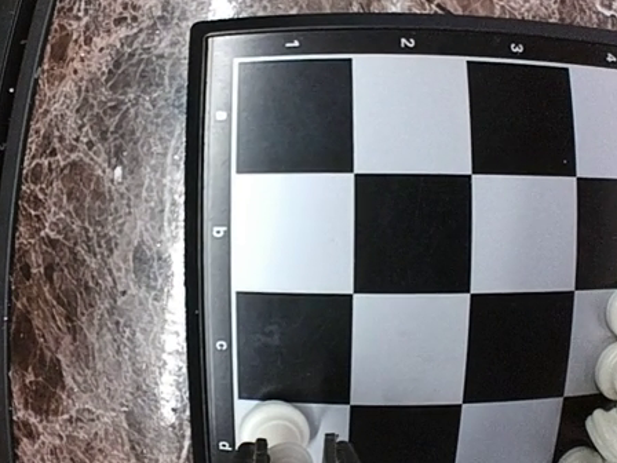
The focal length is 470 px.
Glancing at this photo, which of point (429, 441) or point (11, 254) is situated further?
point (11, 254)

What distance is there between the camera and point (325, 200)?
0.123 meters

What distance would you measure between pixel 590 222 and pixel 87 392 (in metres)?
0.171

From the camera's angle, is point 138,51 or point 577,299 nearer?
point 577,299

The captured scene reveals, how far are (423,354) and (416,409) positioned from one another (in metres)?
0.016

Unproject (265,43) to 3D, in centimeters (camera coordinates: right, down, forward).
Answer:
(-1.2, -5.2, 12.3)

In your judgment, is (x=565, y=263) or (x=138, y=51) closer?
(x=565, y=263)

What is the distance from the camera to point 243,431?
11.7 centimetres

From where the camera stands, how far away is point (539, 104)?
0.382 feet

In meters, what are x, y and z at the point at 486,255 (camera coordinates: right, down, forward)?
(0.047, 0.006, 0.119)

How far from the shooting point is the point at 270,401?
0.125 meters

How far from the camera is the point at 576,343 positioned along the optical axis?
11.7 cm

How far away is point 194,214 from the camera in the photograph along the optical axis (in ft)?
0.415

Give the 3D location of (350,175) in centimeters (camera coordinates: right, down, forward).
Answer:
(1.1, -1.4, 12.2)

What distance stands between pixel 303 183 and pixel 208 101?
3.5cm

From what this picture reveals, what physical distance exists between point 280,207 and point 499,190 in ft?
0.192

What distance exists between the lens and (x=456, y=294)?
0.120 metres

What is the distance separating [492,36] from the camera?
11.7 cm

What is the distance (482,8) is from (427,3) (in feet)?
0.060

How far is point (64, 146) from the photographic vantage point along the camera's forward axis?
14.6cm
